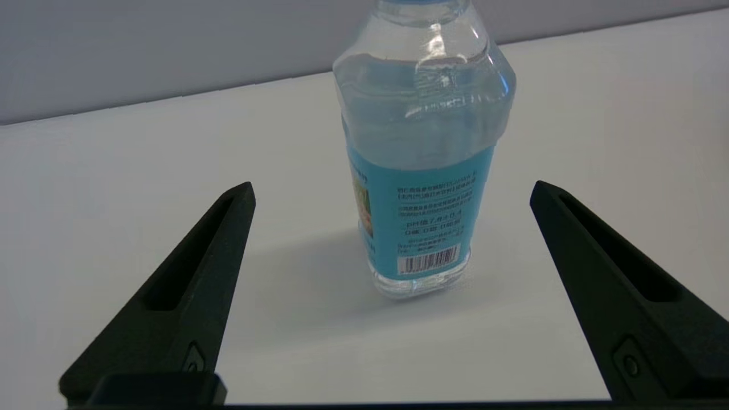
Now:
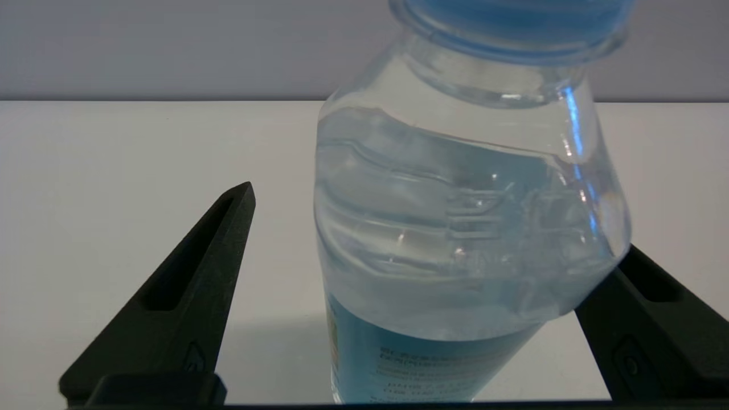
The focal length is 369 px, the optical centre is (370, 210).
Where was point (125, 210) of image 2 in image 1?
[174, 183]
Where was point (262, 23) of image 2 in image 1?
[252, 15]
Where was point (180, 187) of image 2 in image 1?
[212, 160]
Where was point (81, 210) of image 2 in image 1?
[141, 189]
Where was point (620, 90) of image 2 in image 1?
[571, 20]
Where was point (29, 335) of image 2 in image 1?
[132, 275]
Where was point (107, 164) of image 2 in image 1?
[150, 153]
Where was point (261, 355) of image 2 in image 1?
[300, 264]
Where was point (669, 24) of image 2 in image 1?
out of view
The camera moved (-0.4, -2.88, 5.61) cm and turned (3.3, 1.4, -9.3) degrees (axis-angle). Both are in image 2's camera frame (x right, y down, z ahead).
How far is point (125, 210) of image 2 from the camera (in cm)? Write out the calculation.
Same point in image 1: (174, 183)
Lens distortion: small
Without the rotation = (174, 183) rotated by (-3.3, -1.4, 9.3) degrees = (169, 172)
Disparity in x = 169 − 125 = 44 px
Pixels from centre = 169 − 370 = -201 px
Depth = (focal length × move right − pixels from centre × move ahead) ÷ disparity = (369 × (-0.4) − (-201) × 5.61) ÷ 44 = (-147.6 − (-1127.61)) ÷ 44 = 980.01 ÷ 44 = 22.3 cm
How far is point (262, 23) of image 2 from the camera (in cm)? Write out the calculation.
Same point in image 1: (252, 15)
Lens distortion: small
Without the rotation = (252, 15) rotated by (-3.3, -1.4, 9.3) degrees = (276, 23)
Disparity in x = 276 − 262 = 14 px
Pixels from centre = 276 − 370 = -94 px
Depth = (focal length × move right − pixels from centre × move ahead) ÷ disparity = (369 × (-0.4) − (-94) × 5.61) ÷ 14 = (-147.6 − (-527.34)) ÷ 14 = 379.74 ÷ 14 = 27.1 cm
